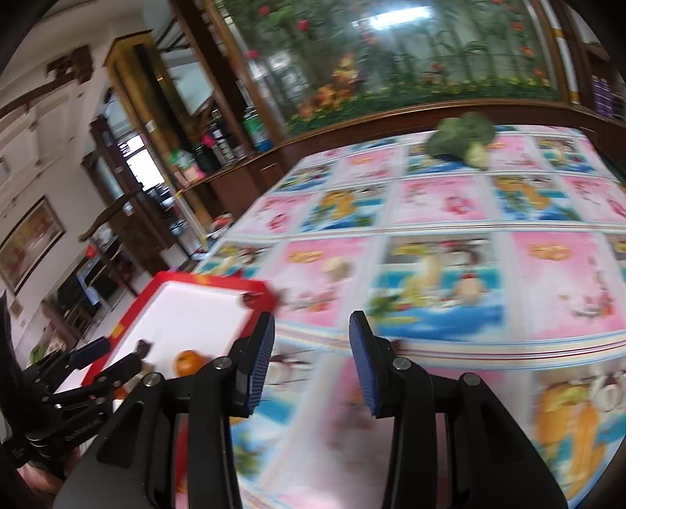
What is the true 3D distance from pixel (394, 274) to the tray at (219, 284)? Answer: 208 mm.
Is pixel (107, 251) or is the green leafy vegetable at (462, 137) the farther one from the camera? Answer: Pixel (107, 251).
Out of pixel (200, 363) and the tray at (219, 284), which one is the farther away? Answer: The tray at (219, 284).
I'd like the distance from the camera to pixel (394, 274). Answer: 222 mm.
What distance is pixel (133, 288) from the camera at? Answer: 942 mm.
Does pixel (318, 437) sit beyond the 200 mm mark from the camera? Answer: No.
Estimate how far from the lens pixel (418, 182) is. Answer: 337 mm.
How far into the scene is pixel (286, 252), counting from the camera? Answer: 330 mm.
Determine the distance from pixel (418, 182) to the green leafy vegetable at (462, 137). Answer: 115 mm.
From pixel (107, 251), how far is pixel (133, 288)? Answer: 2710 mm.
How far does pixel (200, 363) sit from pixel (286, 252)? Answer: 187 mm.
